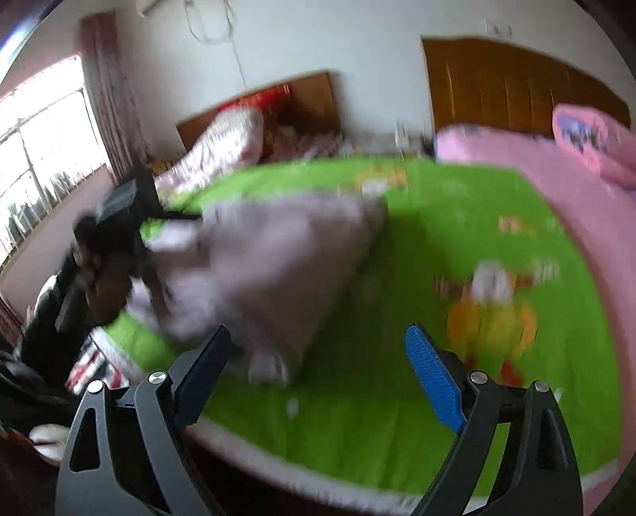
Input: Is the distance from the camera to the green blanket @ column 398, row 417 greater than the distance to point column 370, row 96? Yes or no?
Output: no
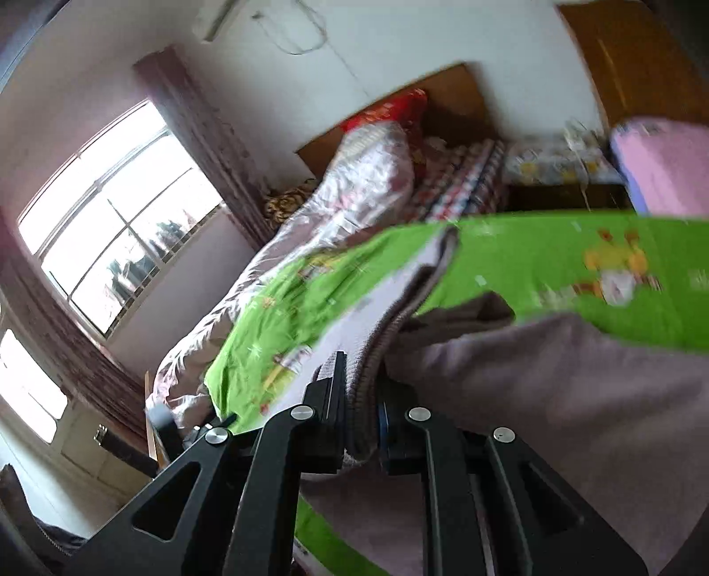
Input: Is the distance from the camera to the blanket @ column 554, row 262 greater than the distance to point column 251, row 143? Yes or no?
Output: no
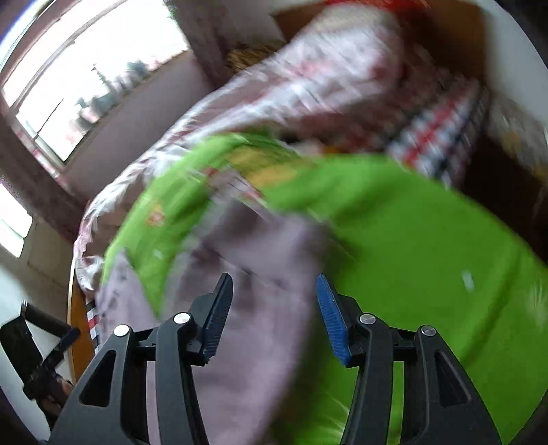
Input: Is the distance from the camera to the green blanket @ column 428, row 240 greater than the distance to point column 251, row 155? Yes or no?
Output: no
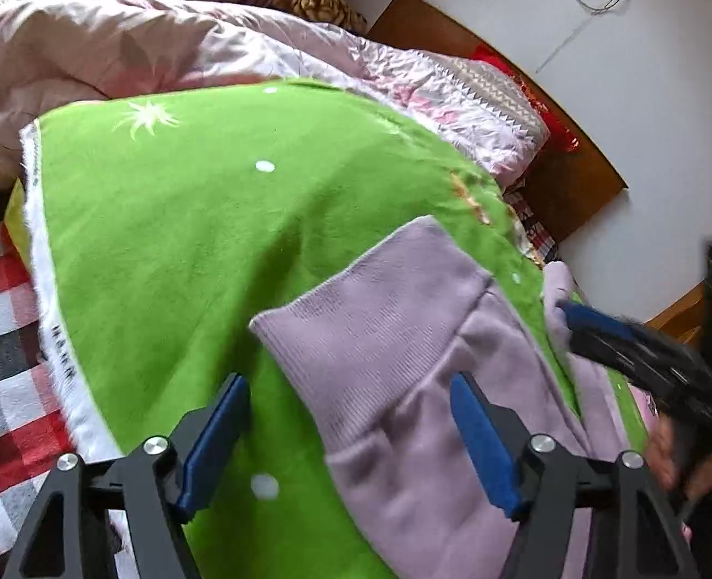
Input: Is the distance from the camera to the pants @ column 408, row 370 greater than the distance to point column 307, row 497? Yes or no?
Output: yes
